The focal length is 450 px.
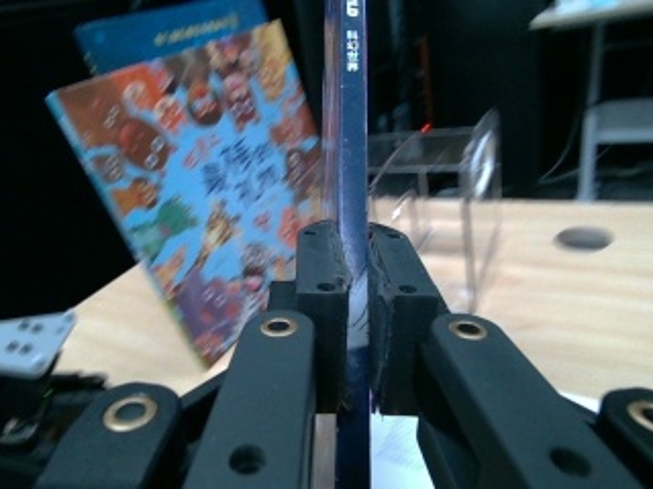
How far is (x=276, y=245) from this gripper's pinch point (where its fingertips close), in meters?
0.37

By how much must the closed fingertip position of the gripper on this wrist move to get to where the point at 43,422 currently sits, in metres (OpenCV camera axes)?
(-0.174, 0.100, 0.145)

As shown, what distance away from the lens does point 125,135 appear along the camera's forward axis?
0.34 metres

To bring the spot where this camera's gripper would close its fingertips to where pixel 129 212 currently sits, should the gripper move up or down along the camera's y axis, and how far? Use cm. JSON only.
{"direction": "up", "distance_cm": 3.1}

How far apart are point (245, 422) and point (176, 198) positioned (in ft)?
1.15

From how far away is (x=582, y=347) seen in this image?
33.9 cm

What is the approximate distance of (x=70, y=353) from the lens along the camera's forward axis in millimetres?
477

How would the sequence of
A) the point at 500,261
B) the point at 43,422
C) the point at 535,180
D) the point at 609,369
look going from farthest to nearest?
1. the point at 535,180
2. the point at 500,261
3. the point at 609,369
4. the point at 43,422

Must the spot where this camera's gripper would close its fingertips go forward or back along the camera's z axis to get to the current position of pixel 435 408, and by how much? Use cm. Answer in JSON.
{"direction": "back", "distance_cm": 3.8}

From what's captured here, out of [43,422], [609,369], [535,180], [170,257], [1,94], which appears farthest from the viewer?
[535,180]

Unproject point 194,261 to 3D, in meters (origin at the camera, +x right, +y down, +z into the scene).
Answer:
(-0.118, 0.015, 0.392)

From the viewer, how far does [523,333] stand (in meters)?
0.36

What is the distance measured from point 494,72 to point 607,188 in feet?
2.25

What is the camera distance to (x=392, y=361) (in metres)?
0.08

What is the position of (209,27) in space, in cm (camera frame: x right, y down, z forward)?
(-11.2, -20.8, 41.7)

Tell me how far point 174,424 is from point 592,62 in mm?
1865

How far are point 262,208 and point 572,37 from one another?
167.8 centimetres

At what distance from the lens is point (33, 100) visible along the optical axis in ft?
3.41

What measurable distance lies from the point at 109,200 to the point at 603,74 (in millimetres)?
1850

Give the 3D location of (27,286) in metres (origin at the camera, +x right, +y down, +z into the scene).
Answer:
(-0.733, 0.102, 1.054)

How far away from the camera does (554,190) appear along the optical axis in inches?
74.12

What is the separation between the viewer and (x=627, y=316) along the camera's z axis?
0.36m

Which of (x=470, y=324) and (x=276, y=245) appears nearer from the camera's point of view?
(x=470, y=324)

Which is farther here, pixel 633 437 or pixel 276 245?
pixel 276 245

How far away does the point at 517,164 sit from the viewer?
5.726 feet

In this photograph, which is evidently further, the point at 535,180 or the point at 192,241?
the point at 535,180

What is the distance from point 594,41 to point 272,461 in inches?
73.35
